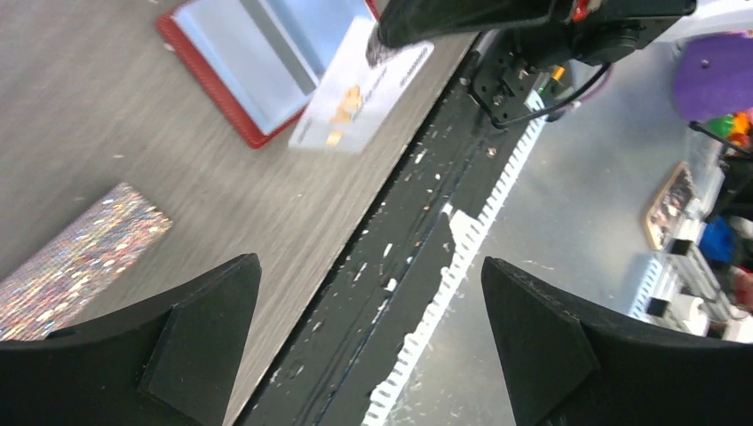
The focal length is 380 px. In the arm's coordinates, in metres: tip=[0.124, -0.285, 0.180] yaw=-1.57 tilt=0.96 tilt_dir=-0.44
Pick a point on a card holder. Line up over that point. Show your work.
Card holder: pixel (255, 46)
Spot straight below the gripper: (257, 230)
Error right in the picture ≈ -0.003 m
Error up in the picture ≈ 0.135 m
Picture right, in the arm's axes = (cos(yaw), sin(yaw)) = (cos(-1.57), sin(-1.57)) = (0.001, -1.000)
Picture up, in the arm's axes = (-sin(yaw), cos(yaw)) = (1.000, 0.001)
Move = error right × picture right + error up × picture up = -0.003 × (0.001, -1.000) + 0.135 × (1.000, 0.001) = (0.135, 0.003) m
Target = tip + move = (0.124, -0.285) + (0.135, 0.003) = (0.259, -0.282) m
Distance to move = √(0.135² + 0.003²) = 0.135 m
Lined up before moving (within 0.02 m)? 0.135 ≥ 0.02, so no
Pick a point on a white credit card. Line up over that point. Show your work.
White credit card: pixel (359, 90)
Spot straight below the gripper: (257, 230)
Error right in the picture ≈ 0.029 m
Error up in the picture ≈ 0.084 m
Picture right, in the arm's axes = (cos(yaw), sin(yaw)) = (cos(-1.57), sin(-1.57)) = (0.001, -1.000)
Picture up, in the arm's axes = (-sin(yaw), cos(yaw)) = (1.000, 0.001)
Move = error right × picture right + error up × picture up = 0.029 × (0.001, -1.000) + 0.084 × (1.000, 0.001) = (0.084, -0.029) m
Target = tip + move = (0.124, -0.285) + (0.084, -0.029) = (0.208, -0.314) m
Distance to move = √(0.084² + (-0.029)²) = 0.089 m
Lined up before moving (within 0.02 m)? 0.089 ≥ 0.02, so no
